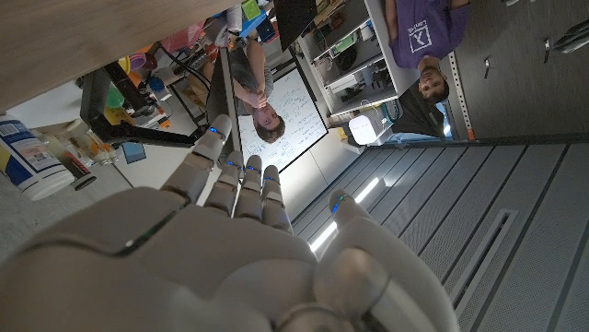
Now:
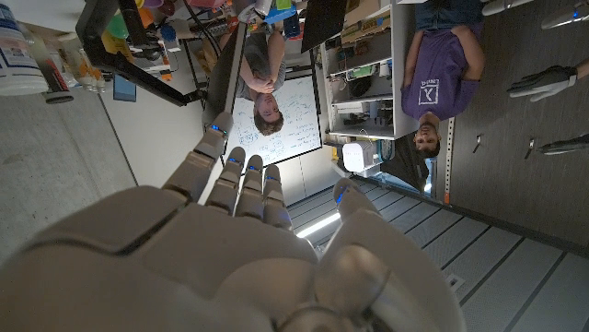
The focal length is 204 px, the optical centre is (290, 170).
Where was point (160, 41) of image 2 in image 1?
[151, 94]
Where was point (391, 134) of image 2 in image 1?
[393, 93]
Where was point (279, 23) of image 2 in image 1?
[252, 32]
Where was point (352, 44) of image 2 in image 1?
[327, 21]
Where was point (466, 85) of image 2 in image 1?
[456, 13]
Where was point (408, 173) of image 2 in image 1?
[422, 125]
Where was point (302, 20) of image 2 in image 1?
[273, 20]
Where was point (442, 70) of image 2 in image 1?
[426, 9]
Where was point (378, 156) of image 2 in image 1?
[387, 119]
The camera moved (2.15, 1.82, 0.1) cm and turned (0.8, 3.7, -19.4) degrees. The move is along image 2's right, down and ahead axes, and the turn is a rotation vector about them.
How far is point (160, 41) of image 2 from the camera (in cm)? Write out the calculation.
In image 1: (151, 94)
Lens distortion: small, but non-square pixels can throw off triangulation
Depth ≈ 95.4 cm
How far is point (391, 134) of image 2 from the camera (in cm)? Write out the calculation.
In image 1: (393, 93)
Lens distortion: small
With the camera's turn undone = (393, 93) rotated by (-0.8, -3.7, 19.4) degrees = (395, 134)
Parallax in x = 395 − 391 = 4 px, too small to triangulate
Depth ≈ 169.8 cm
